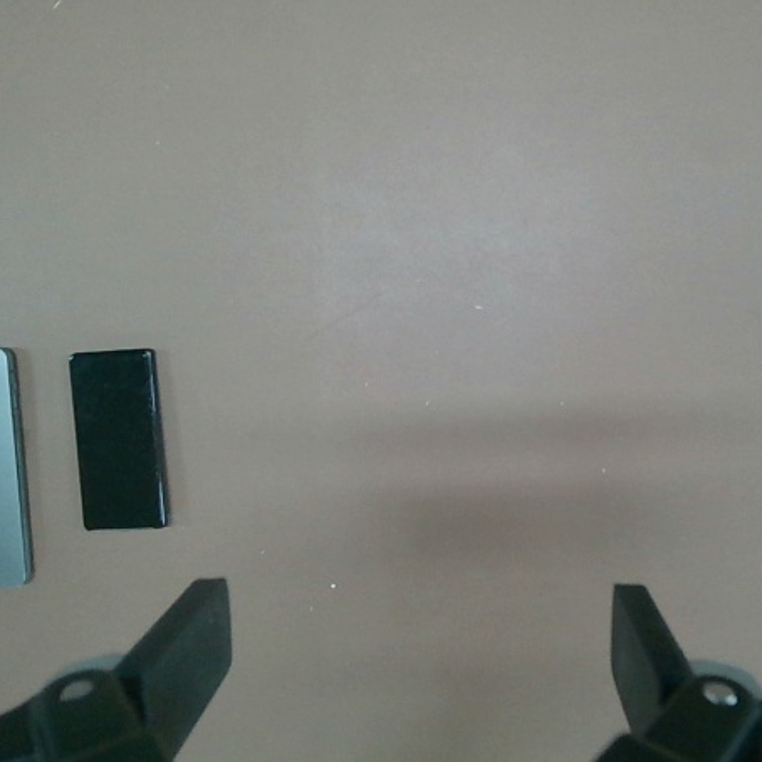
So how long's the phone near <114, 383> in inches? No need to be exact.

6 in

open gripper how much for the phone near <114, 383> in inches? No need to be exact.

3 in

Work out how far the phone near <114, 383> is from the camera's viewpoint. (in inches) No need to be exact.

22 in

